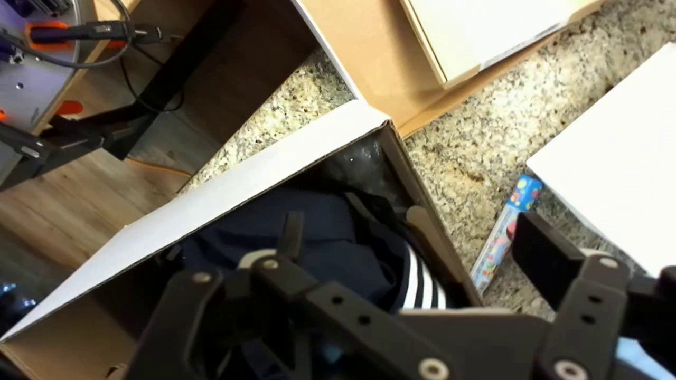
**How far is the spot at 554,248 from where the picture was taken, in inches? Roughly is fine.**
Depth: 5 in.

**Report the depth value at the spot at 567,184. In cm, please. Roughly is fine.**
Around 51 cm.

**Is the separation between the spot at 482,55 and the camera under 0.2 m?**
No

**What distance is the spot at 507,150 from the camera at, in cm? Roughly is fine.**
Approximately 59 cm.

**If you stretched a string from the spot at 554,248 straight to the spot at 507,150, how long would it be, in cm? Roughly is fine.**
They're about 50 cm apart.

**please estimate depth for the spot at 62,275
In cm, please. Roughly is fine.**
Somewhere near 142 cm.

